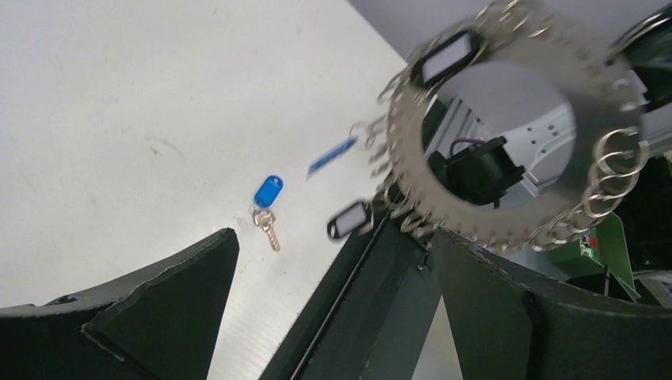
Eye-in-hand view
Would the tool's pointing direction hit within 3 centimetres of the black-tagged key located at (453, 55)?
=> No.
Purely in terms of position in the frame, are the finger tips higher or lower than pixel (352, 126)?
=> Lower.
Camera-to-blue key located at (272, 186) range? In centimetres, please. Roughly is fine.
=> 41 centimetres.
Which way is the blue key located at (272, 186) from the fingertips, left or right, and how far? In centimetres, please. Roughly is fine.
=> Left by 8 centimetres.
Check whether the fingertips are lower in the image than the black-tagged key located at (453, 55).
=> Yes.
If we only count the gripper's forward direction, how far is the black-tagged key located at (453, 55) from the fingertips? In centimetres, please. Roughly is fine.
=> 11 centimetres.
